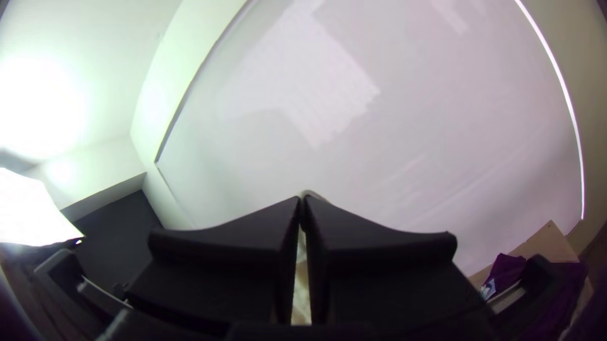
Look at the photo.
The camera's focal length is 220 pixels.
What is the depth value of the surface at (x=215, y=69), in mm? 805 millimeters
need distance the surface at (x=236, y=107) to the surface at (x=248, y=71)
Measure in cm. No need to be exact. 15 centimeters
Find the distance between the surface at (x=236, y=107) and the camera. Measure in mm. 804 millimeters
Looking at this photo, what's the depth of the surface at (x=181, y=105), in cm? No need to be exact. 95 centimeters
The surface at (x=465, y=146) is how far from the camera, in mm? 510 millimeters
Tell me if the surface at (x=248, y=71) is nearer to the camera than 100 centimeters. Yes
